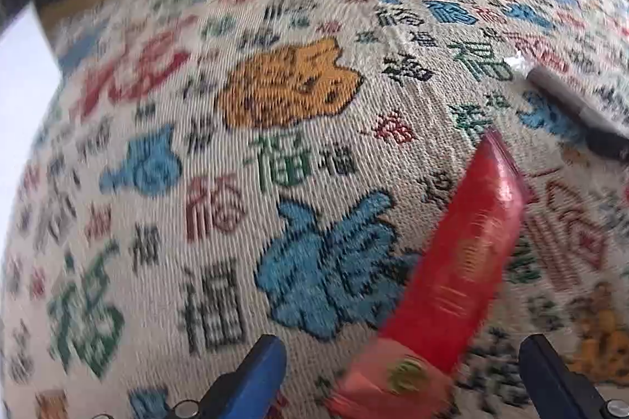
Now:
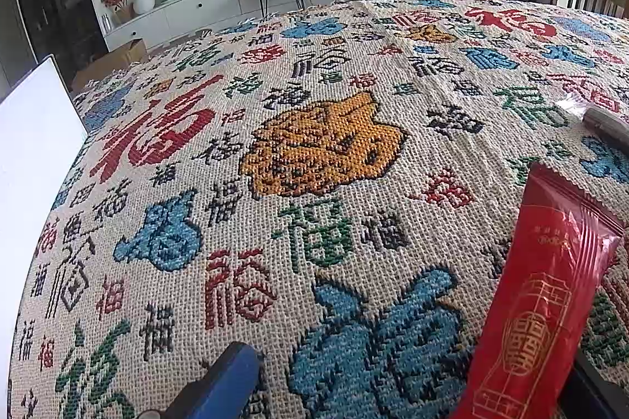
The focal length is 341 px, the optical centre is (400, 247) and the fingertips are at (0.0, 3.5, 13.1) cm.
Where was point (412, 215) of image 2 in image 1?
[362, 147]
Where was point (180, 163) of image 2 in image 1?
[159, 100]
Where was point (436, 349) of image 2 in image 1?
[374, 255]
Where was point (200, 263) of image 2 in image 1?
[181, 187]
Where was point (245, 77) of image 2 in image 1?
[218, 19]
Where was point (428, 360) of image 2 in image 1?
[367, 263]
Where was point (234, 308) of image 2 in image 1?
[211, 223]
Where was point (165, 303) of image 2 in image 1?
[150, 223]
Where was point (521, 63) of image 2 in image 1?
[480, 19]
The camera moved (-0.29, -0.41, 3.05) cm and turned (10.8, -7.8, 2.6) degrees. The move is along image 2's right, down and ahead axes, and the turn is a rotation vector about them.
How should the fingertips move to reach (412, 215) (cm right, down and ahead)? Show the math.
In image 1: (362, 147)
Lens distortion: small
With the camera's turn undone = (362, 147) rotated by (-10.8, 7.8, -2.6) degrees = (406, 215)
Parallax in x = 406 - 412 = -6 px, too small to triangulate
Estimated depth ≈ 14.8 cm
Right of the camera = (x - centre x) · depth / focal length = (412 - 400) · 14.8 / 341 = 0.5 cm
Down from the camera = (y - centre y) · depth / focal length = (215 - 247) · 14.8 / 341 = -1.4 cm
Offset = (right, down, depth) - fingertips = (0.5, -1.4, 14.8) - (0.0, 3.5, 13.1) = (0.5, -4.9, 1.7) cm
Would closing now pinch that exact spot? no
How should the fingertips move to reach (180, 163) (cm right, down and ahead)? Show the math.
In image 1: (159, 100)
Lens distortion: too large to triangulate
Estimated depth ≈ 17.5 cm
Right of the camera ≈ -13.7 cm
Down from the camera ≈ -5.2 cm
Offset = (right, down, depth) - fingertips = (-13.7, -5.2, 17.5) - (0.0, 3.5, 13.1) = (-13.7, -8.7, 4.4) cm
Would closing now pinch that exact spot? no
